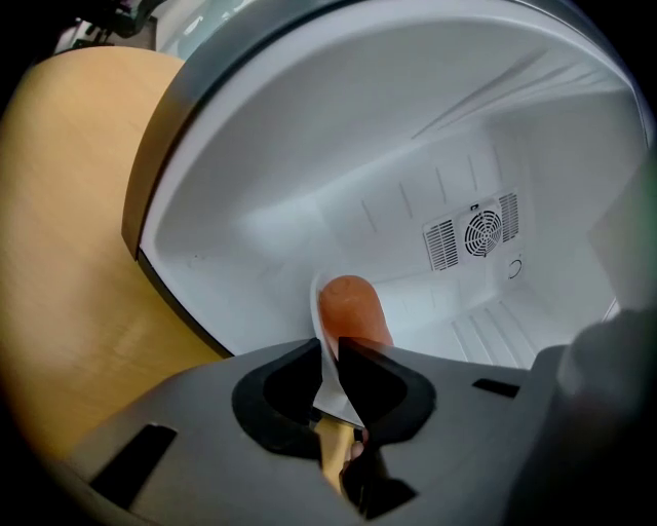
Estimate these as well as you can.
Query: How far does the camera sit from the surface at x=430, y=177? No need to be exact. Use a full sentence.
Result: The surface at x=430, y=177 is at a depth of 19 cm.
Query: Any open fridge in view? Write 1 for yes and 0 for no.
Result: 1
